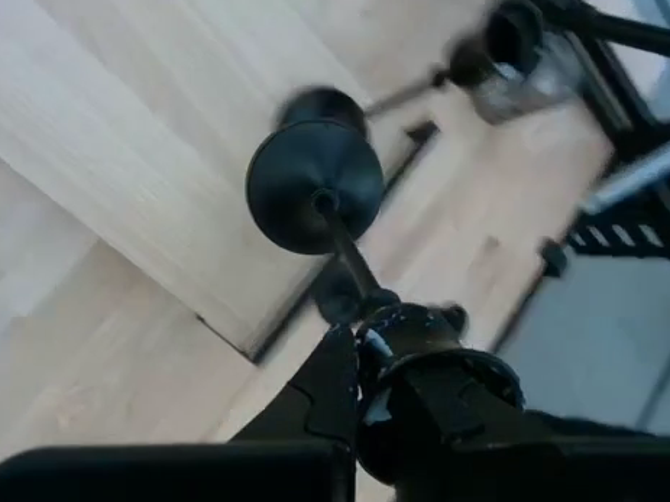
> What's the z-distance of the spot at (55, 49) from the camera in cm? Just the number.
25.0
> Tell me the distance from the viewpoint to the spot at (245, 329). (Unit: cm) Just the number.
30.0
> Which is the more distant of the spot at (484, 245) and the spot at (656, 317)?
spot at (656, 317)
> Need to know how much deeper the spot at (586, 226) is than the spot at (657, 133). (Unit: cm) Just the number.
19.5
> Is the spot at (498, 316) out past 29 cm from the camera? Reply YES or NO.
YES.
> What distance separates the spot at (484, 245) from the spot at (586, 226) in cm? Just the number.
36.8
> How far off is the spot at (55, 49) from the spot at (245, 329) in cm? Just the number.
19.4
